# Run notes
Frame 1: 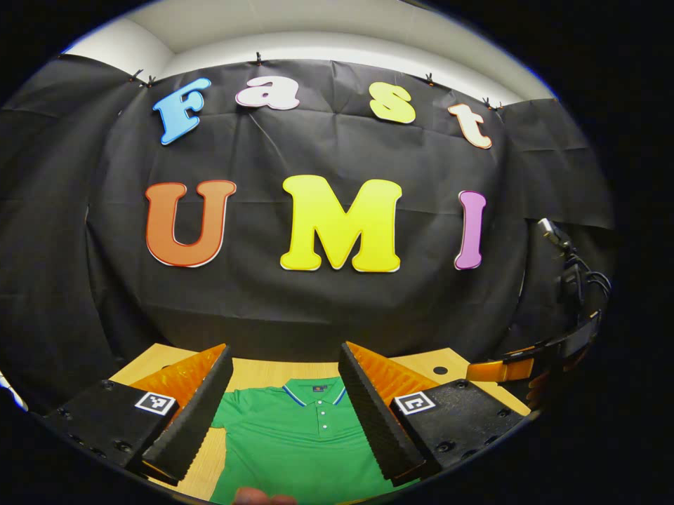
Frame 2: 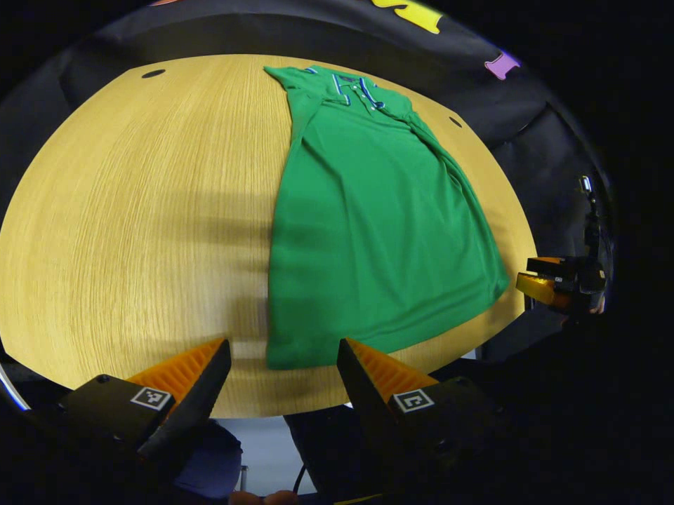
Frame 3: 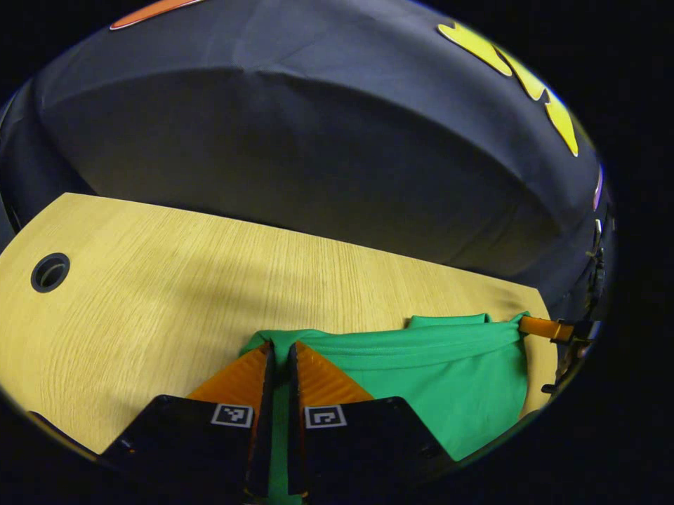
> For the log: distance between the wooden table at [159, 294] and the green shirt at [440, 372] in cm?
About 29.7 centimetres.
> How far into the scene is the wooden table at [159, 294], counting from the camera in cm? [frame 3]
About 15.9 centimetres.
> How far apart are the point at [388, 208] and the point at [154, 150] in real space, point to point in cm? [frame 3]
About 25.4 centimetres.
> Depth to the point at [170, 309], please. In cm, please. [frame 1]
About 54.6 centimetres.
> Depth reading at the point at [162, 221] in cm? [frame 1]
About 53.0 centimetres.
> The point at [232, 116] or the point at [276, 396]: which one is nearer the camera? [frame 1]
The point at [276, 396].
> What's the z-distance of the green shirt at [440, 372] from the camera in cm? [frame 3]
About 18.8 centimetres.
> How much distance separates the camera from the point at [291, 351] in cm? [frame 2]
About 15.7 centimetres.
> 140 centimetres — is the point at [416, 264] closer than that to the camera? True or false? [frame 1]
True.
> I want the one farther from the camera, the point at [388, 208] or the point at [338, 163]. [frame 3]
The point at [388, 208].
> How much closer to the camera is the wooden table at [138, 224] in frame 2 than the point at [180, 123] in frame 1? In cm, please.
39.0 centimetres.
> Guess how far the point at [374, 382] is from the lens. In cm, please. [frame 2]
About 9.3 centimetres.
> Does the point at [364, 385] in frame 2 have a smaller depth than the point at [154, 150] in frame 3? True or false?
True.
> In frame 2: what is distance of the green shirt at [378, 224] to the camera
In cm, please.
About 22.3 centimetres.
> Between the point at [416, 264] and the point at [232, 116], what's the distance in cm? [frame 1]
About 82.2 centimetres.
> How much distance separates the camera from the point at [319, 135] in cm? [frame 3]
About 16.8 centimetres.
